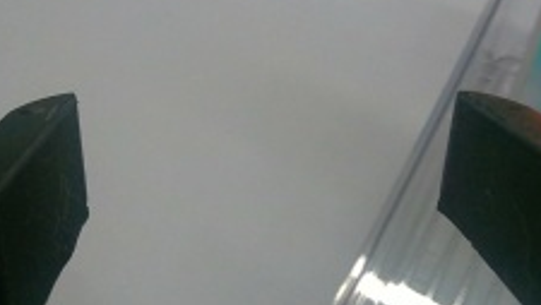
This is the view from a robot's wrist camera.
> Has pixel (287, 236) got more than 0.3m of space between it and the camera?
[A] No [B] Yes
A
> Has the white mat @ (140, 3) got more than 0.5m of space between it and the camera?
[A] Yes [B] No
B
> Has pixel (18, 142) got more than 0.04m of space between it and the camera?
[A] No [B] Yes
B
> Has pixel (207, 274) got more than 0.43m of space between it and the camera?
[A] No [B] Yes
A
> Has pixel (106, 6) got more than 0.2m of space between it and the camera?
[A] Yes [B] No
A
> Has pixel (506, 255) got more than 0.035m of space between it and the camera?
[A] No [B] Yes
B
